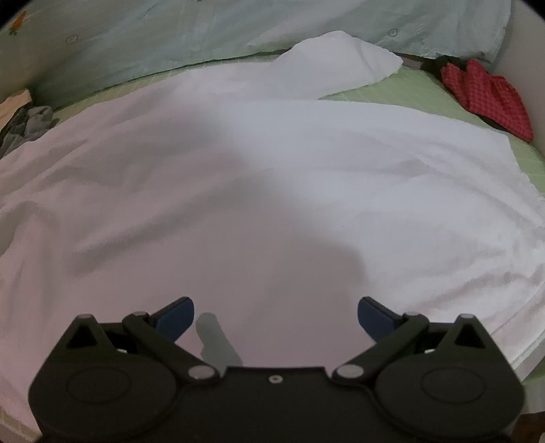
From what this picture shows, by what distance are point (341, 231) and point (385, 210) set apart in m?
0.05

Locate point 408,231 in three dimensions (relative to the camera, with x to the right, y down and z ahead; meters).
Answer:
(0.117, -0.001, 0.204)

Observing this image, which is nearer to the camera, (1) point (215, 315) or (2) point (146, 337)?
(2) point (146, 337)

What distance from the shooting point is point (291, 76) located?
364mm

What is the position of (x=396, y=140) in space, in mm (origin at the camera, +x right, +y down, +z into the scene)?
(151, -116, 280)

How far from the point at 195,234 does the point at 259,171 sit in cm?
8.8

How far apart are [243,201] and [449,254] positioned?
0.638 ft

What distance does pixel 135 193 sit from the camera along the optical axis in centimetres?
20.7

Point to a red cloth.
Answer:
(487,95)

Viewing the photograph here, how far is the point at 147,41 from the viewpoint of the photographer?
0.35 meters

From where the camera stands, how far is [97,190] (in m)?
0.21

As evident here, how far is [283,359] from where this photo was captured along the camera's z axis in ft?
0.50

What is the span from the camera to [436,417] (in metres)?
0.03

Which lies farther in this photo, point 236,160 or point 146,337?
point 236,160

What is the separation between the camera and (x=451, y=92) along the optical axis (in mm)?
468

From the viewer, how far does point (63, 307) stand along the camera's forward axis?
15.5 cm

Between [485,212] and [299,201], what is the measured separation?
0.21 m

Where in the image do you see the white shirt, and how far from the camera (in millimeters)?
[273, 170], 244 millimeters

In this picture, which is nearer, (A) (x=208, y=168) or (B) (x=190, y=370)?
(B) (x=190, y=370)
